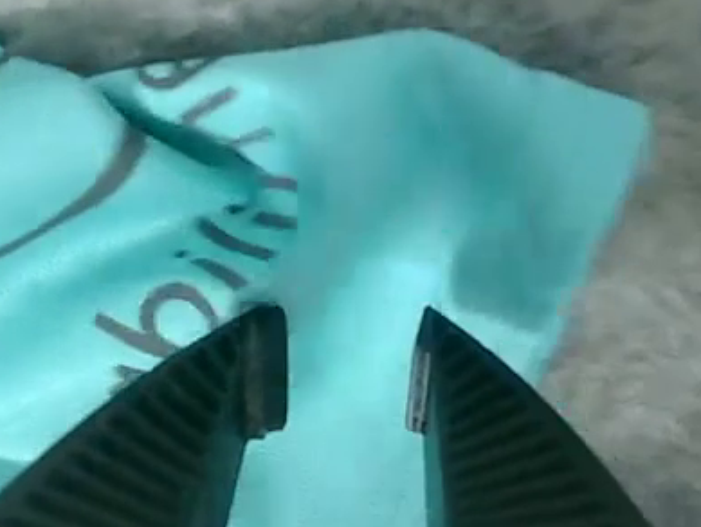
If you measured from the camera, how much farther would the spot at pixel 213,175 be than the spot at pixel 539,479 (cm)? ~2.8cm
As seen in the photo, which lies farther from the camera: the spot at pixel 123,327 or the spot at pixel 633,453? The spot at pixel 633,453
So how far is the teal shirt seen at 469,203 from the spot at pixel 121,471 (cm)? ~6.4cm
the depth at the spot at pixel 489,71 (cm)? ~11.7cm
camera to the spot at pixel 146,459 distance pls
In cm, please. ~9.7cm
How much more distant than the spot at pixel 121,471 is the teal shirt seen at 469,203 (cm)? ~3.2cm
